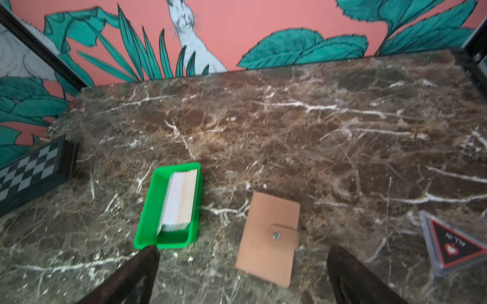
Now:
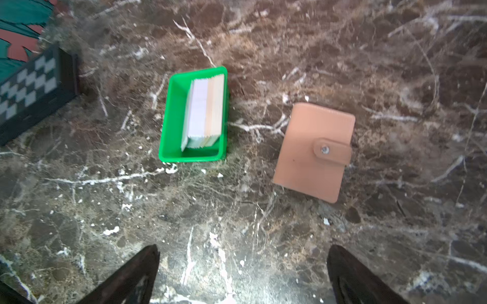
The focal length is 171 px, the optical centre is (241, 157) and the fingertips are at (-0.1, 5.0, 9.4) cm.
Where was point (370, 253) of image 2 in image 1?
out of view
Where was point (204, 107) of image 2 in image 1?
[179, 197]
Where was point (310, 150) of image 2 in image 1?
[264, 235]
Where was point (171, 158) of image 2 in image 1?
[145, 244]
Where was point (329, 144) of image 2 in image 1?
[280, 230]
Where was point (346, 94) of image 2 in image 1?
[294, 183]
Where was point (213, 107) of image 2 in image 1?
[186, 197]
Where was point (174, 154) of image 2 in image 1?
[149, 239]
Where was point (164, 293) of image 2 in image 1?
out of view
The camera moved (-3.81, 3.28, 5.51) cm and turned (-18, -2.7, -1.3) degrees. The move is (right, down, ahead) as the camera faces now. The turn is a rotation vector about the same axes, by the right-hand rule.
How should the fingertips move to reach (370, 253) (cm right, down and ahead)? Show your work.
Match in image 1: out of view, so can't triangulate
Depth ≈ 18.7 cm
Right of the camera ≈ 14.1 cm
Down from the camera ≈ 9.8 cm
Offset = (right, down, depth) - fingertips = (14.1, 9.8, 18.7) - (-0.1, 5.0, 9.4) = (14.2, 4.8, 9.3) cm
Between the fingers? no
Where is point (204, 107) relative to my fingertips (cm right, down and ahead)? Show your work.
Match in image 1: (179, 197)
Lens distortion: small, but non-square pixels can throw off triangulation
Depth ≈ 23.3 cm
Right of the camera ≈ -5.1 cm
Down from the camera ≈ -6.4 cm
Offset = (right, down, depth) - fingertips = (-5.1, -6.4, 23.3) - (-0.1, 5.0, 9.4) = (-5.0, -11.4, 13.9) cm
Between the fingers? no
